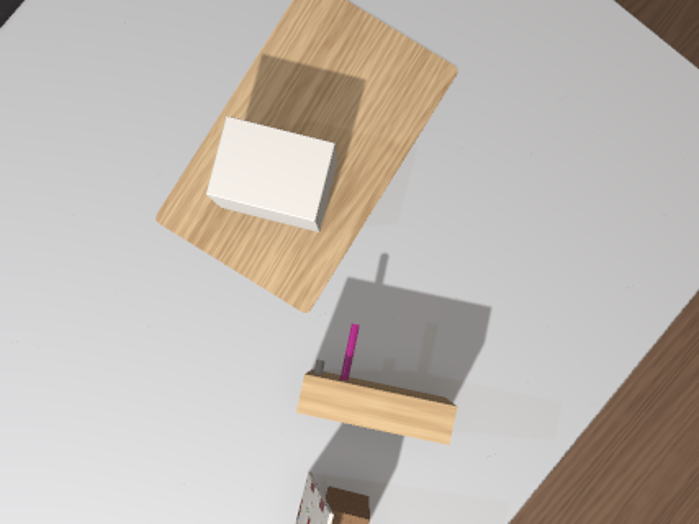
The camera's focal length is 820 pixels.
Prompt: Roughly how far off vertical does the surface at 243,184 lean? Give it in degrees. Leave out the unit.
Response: 90

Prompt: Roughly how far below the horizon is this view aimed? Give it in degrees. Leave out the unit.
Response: 85

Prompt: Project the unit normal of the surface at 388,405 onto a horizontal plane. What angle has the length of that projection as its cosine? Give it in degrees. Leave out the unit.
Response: 90

